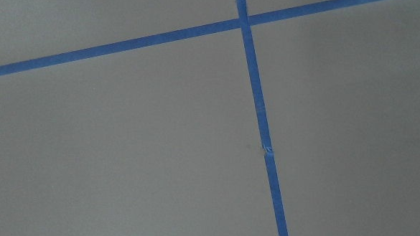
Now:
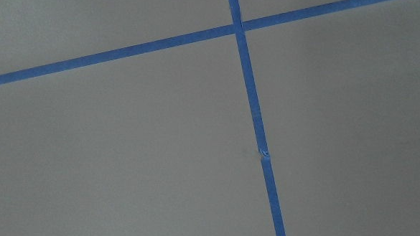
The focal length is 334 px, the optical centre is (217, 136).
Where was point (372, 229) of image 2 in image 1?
[374, 227]
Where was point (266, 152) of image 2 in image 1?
[269, 148]
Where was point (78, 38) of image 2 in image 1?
[82, 29]
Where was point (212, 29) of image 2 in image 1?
[217, 23]
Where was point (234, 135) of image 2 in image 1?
[238, 130]
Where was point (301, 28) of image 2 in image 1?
[308, 23]
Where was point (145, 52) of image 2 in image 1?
[149, 44]
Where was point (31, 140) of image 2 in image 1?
[33, 132]
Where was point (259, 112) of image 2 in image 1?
[263, 107]
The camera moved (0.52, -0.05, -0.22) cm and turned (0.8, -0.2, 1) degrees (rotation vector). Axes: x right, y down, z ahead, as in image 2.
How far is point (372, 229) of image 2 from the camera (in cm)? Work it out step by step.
In image 1: (374, 227)
Lens distortion: small
Without the rotation = (374, 227) rotated by (-0.8, 0.2, -1) degrees = (378, 229)
Disparity in x = 378 - 372 = 6 px, too small to triangulate
Depth by eye ≈ 35.6 cm
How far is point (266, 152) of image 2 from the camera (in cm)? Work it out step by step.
In image 1: (269, 148)
Lens distortion: small
Without the rotation = (269, 148) rotated by (-0.8, 0.2, -1) degrees = (270, 152)
Disparity in x = 270 - 266 = 4 px, too small to triangulate
Depth by eye ≈ 35.4 cm
